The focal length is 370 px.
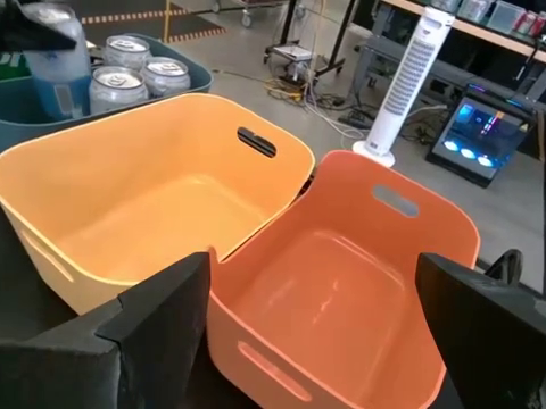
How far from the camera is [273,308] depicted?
382mm

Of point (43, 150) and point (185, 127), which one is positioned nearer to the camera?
point (43, 150)

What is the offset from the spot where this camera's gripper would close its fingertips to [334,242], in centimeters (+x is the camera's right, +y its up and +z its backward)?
(6.6, -2.9, -36.0)

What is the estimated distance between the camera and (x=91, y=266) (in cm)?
37.1

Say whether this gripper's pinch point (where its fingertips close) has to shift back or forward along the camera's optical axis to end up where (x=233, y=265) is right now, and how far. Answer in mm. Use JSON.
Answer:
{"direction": "forward", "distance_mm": 238}

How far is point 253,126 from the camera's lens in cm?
44.4

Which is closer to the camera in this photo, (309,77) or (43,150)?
(43,150)

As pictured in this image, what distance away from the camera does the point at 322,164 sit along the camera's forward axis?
1.370ft

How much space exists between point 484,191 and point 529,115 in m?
0.509

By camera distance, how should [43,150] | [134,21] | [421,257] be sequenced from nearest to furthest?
[421,257] < [43,150] < [134,21]

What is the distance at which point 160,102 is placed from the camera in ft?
1.364

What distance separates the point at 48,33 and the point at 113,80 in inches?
2.84

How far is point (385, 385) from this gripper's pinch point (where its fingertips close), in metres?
0.276

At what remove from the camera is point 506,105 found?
7.209ft

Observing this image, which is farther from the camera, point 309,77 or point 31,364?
point 309,77

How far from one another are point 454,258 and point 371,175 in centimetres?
12.6

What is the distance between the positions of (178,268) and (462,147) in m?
2.674

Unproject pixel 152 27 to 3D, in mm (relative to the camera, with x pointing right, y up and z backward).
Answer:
(-996, 1468, -3083)

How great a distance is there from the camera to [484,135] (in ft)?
7.572

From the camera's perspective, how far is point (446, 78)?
246.5 centimetres

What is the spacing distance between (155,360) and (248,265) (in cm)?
30.4

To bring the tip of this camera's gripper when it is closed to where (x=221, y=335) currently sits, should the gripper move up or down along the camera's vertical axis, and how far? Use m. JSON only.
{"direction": "down", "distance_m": 0.076}

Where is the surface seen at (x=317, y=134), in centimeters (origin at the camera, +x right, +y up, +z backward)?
(29.5, 45.7, -243.1)

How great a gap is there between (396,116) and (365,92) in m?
0.871

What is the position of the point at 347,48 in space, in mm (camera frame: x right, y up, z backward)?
(720, 1508, -3564)

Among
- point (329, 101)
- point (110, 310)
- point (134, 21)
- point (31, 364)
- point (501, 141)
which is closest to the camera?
point (31, 364)

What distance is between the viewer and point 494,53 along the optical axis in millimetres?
2419
